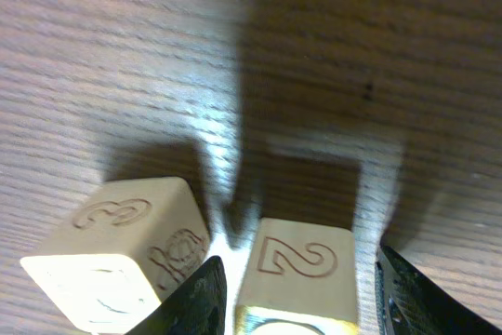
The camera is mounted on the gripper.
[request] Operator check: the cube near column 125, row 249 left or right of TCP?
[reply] left
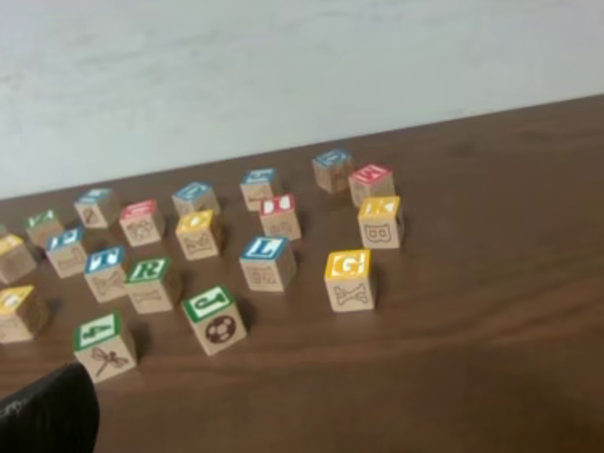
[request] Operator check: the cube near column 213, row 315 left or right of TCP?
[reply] left
